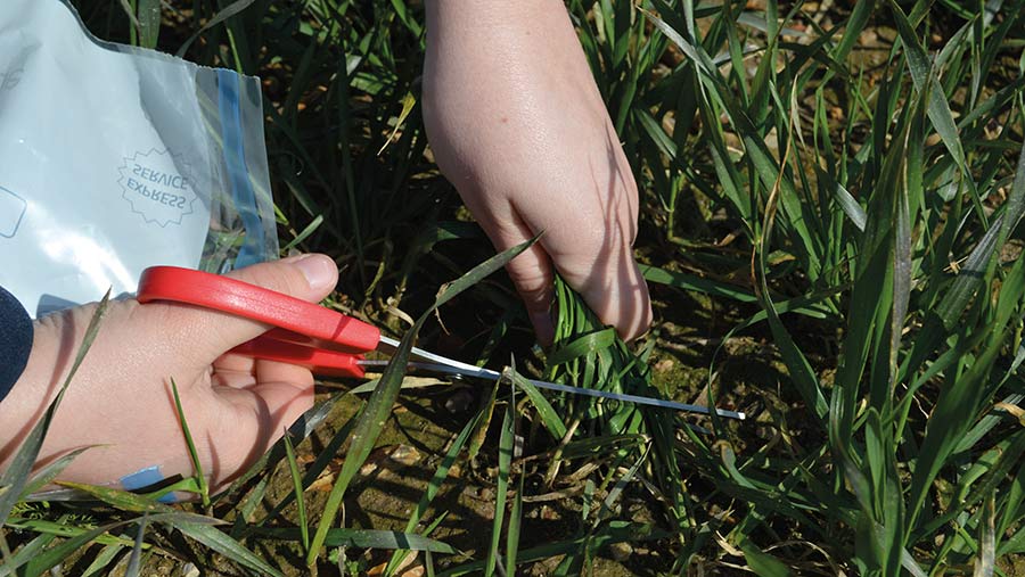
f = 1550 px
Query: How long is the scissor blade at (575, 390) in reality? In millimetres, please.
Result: 139
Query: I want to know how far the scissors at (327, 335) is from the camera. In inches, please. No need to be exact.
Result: 21
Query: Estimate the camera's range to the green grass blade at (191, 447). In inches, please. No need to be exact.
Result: 20
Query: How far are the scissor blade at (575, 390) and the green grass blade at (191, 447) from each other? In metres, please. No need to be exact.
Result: 0.13
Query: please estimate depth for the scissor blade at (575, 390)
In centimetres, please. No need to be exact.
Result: 54
